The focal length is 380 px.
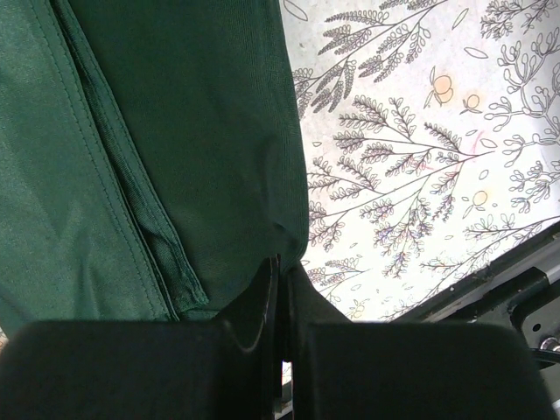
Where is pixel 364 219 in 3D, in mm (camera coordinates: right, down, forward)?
(45, 5, 201)

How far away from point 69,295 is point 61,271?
1.3 centimetres

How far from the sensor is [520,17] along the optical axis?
17.9 cm

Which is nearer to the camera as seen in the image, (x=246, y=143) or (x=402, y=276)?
(x=246, y=143)

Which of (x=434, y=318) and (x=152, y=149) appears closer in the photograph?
(x=152, y=149)

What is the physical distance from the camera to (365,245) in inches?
8.16

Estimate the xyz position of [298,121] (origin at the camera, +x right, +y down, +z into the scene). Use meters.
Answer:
(0.009, -0.041, 0.176)

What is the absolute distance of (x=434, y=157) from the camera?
19.6cm

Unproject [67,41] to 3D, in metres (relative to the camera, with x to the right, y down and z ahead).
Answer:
(-0.083, -0.066, 0.149)

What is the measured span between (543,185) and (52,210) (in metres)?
0.261

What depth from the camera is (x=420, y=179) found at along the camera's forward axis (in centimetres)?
19.9

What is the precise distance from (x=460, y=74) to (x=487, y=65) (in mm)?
15

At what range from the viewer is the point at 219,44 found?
15.5 cm

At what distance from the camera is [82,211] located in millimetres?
170

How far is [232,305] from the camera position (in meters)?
0.093

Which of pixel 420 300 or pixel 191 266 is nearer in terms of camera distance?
pixel 191 266

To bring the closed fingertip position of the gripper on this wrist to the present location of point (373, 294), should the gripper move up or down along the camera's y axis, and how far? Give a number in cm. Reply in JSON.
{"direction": "down", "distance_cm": 2.9}

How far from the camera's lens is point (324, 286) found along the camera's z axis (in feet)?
0.694

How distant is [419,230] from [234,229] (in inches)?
4.11

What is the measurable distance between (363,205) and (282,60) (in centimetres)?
8.3

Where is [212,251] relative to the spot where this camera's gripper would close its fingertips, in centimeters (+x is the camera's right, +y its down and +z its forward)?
(-3.5, 0.0, 3.8)

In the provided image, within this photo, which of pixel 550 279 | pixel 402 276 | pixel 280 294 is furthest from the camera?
pixel 550 279

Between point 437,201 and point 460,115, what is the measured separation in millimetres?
47

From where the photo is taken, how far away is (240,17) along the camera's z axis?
0.153 metres

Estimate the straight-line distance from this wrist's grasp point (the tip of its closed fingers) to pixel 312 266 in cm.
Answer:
6.0

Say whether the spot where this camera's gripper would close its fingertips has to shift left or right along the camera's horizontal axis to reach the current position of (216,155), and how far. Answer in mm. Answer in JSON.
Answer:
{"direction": "left", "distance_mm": 30}

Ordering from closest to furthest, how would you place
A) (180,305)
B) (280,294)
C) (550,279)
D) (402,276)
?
(280,294)
(180,305)
(402,276)
(550,279)
